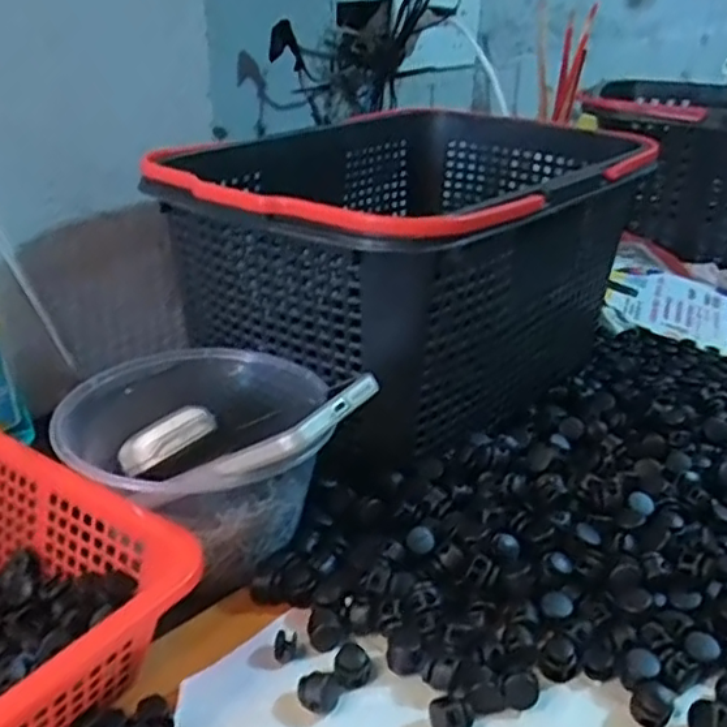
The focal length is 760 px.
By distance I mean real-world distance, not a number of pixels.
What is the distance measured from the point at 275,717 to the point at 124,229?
1.228ft

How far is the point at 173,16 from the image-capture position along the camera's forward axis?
21.48 inches

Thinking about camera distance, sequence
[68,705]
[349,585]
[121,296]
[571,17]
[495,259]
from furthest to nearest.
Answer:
[571,17], [121,296], [495,259], [349,585], [68,705]

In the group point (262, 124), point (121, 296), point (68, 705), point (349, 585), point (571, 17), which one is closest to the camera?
point (68, 705)

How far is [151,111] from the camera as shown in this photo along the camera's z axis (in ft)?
1.842

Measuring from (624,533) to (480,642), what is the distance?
10.9 cm

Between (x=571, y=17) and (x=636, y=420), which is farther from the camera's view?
(x=571, y=17)

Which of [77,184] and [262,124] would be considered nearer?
[77,184]

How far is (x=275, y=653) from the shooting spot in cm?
37.0

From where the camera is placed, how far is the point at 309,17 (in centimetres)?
78.0

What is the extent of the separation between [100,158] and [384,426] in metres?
0.286

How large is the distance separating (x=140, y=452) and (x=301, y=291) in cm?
12.7

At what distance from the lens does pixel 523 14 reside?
1025mm

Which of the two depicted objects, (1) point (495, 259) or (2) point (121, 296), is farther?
(2) point (121, 296)

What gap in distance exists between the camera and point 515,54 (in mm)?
1059

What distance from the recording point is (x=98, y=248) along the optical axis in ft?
1.844

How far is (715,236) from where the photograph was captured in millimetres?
860

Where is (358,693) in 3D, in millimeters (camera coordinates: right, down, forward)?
(-2, 152, 352)

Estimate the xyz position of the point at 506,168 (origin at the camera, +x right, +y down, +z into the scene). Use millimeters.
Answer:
(129, -176, 692)

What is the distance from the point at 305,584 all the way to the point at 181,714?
0.295ft

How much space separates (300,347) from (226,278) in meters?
0.068

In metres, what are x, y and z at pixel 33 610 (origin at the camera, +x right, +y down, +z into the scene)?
(-0.157, 0.117, 0.363)

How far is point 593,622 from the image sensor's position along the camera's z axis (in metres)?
0.376
